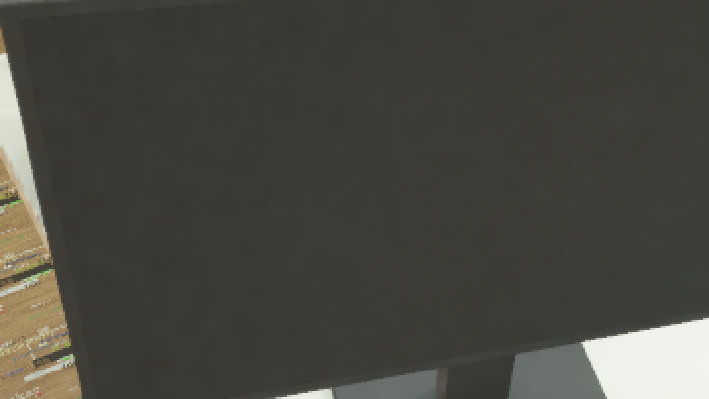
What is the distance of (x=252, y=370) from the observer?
2.639ft

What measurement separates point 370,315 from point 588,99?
0.732 ft

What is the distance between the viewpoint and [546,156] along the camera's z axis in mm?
717

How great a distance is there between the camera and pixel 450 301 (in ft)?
2.620

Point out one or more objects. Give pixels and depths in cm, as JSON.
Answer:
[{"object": "monitor", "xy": [452, 185], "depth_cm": 71.8}]

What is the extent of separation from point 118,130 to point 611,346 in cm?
51.6

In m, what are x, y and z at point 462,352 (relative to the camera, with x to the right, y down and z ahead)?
(0.082, 0.116, 0.843)

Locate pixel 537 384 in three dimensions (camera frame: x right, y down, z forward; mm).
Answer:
(153, 155, 927)

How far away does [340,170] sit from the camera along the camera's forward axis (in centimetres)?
68.9

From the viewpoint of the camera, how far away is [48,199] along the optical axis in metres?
0.661

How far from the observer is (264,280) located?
0.743m

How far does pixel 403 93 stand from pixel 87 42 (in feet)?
0.590

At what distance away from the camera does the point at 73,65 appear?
1.969 ft

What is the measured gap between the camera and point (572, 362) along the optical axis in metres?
0.943
